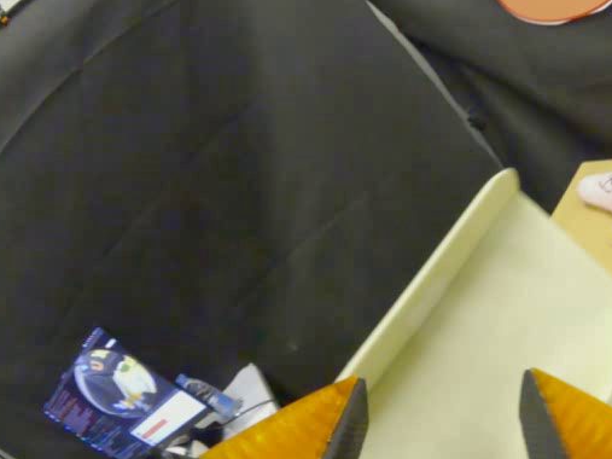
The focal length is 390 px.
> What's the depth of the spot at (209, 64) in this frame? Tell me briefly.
The estimated depth of the spot at (209, 64) from the camera is 0.808 meters.
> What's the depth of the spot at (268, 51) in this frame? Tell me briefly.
The estimated depth of the spot at (268, 51) from the camera is 0.801 meters.
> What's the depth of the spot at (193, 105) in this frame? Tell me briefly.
The estimated depth of the spot at (193, 105) from the camera is 0.832 meters.
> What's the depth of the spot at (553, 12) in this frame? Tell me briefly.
The estimated depth of the spot at (553, 12) from the camera is 0.482 meters.
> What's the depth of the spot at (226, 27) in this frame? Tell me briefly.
The estimated depth of the spot at (226, 27) from the camera is 0.784 meters.
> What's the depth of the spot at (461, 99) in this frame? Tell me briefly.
The estimated depth of the spot at (461, 99) from the camera is 0.831 meters.
